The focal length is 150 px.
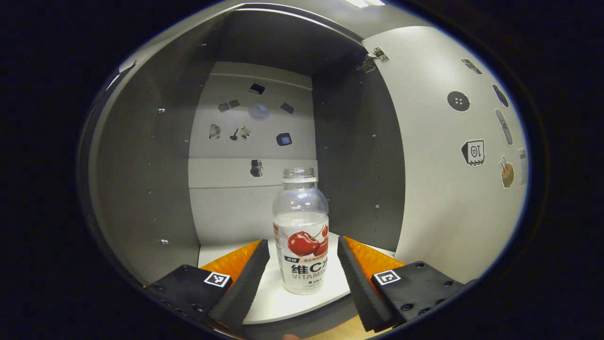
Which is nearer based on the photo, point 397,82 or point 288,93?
point 397,82

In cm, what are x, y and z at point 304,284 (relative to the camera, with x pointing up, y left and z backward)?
(-15.8, -0.4, -13.7)

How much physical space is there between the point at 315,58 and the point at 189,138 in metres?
0.465

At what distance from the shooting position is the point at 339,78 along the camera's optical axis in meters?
0.360

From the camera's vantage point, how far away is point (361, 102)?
1.003 ft

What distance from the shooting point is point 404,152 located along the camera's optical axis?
0.220 m

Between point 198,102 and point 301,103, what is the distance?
34.0cm

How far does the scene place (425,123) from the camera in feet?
0.577

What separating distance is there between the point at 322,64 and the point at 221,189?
0.547 meters

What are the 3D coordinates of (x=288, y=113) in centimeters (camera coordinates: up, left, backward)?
(21.4, 4.2, -45.3)

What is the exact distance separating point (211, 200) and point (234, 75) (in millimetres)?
434

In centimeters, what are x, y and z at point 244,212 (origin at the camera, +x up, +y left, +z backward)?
(-12.4, 15.1, -36.7)

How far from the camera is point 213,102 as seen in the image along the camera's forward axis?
334mm

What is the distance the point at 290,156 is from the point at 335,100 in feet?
0.767

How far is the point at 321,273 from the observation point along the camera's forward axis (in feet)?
0.478

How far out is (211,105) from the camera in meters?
0.331

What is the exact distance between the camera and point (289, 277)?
0.141 metres

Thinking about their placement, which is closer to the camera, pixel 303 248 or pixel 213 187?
pixel 303 248

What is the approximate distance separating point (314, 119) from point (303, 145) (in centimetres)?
11.2

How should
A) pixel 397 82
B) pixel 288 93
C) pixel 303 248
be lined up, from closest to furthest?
pixel 303 248
pixel 397 82
pixel 288 93

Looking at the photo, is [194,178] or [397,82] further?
[194,178]

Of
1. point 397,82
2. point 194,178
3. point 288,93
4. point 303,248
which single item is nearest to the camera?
point 303,248

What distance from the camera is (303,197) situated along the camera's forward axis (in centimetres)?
14.8
